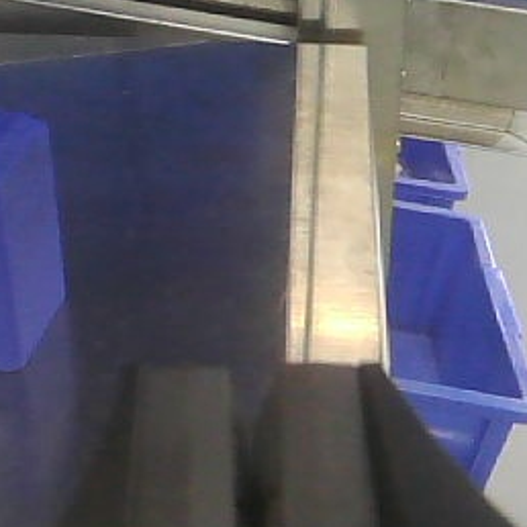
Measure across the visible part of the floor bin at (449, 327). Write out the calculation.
Real size ≈ 35.3 cm
Edges: (417, 202), (489, 477)
Size in the image = √((489 − 417)² + (477 − 202)²) = 284 px
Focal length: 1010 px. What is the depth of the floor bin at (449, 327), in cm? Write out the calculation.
Distance = focal length × real size ÷ size in the image = 1010 × 35.3 ÷ 284 = 125.5 cm
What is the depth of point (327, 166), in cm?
45.3
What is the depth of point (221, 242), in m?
0.393
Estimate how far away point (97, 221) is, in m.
0.405
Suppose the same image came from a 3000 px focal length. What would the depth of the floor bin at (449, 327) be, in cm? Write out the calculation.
Distance = focal length × real size ÷ size in the image = 3000 × 35.3 ÷ 284 = 372.9 cm
